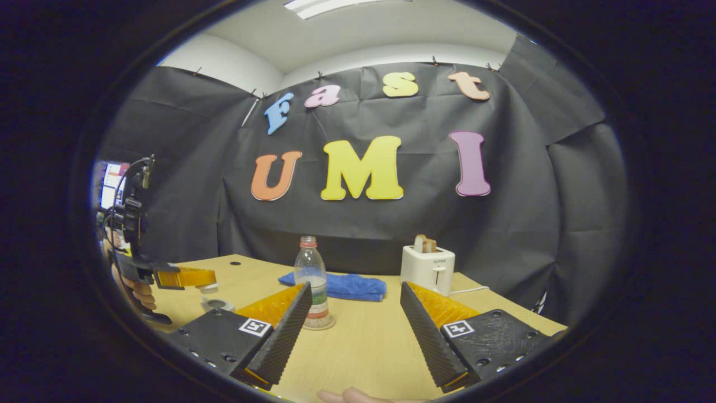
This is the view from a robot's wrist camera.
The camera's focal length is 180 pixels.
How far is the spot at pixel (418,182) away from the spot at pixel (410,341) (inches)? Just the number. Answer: 24.8
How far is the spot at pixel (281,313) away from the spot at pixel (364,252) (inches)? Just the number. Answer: 26.6
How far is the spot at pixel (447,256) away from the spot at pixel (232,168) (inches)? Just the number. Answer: 47.2
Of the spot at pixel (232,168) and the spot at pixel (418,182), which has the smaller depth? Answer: spot at pixel (418,182)
